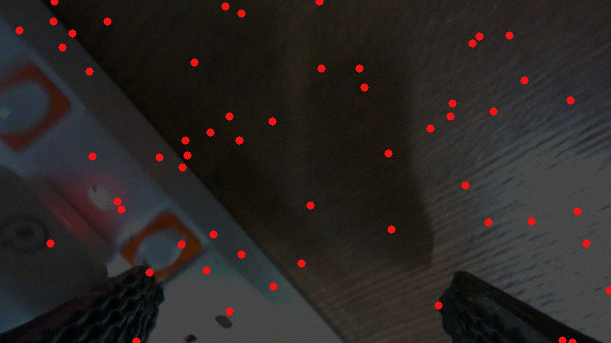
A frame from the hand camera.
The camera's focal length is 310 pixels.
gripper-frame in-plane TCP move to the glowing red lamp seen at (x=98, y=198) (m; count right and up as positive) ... -0.059, +0.027
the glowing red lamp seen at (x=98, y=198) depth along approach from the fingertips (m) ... 0.006
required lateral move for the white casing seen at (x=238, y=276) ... left
